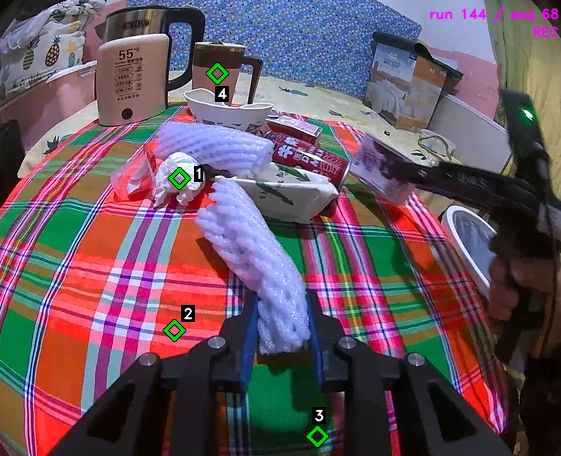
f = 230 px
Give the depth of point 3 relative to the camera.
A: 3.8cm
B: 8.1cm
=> B
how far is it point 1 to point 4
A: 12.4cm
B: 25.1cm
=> B
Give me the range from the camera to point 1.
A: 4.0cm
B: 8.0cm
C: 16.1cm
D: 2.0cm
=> C
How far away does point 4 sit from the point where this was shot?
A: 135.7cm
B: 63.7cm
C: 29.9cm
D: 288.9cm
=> C
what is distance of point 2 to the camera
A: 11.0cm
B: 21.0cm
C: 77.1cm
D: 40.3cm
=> A
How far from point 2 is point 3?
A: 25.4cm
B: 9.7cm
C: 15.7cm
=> B
